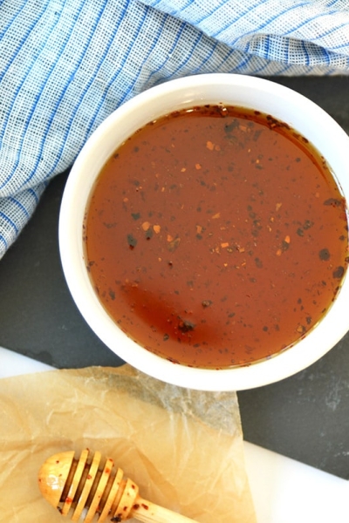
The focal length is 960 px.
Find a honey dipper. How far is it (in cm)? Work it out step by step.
Position in the image: (98, 491)
Endpoints: (40, 470), (192, 522)
Size in the image = √((192 − 40)² + (522 − 470)²) = 161 px
Actual size ≈ 6.3 cm
Distance = focal length × actual size / size in the image = 960 × 6.3 / 161 = 37.6 cm
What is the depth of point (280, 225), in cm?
35.5
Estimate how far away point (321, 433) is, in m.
0.39
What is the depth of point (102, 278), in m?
0.36
